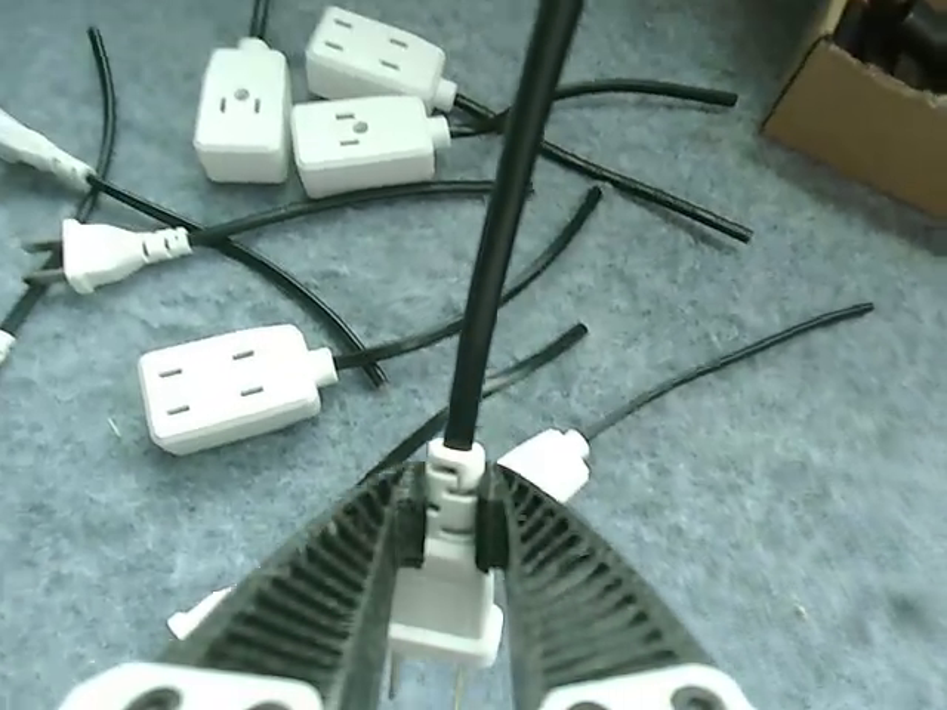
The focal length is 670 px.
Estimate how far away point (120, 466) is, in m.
0.211
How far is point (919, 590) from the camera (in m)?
0.218
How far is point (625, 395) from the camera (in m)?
0.235
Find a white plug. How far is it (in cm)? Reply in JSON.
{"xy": [241, 132], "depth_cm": 23.7}
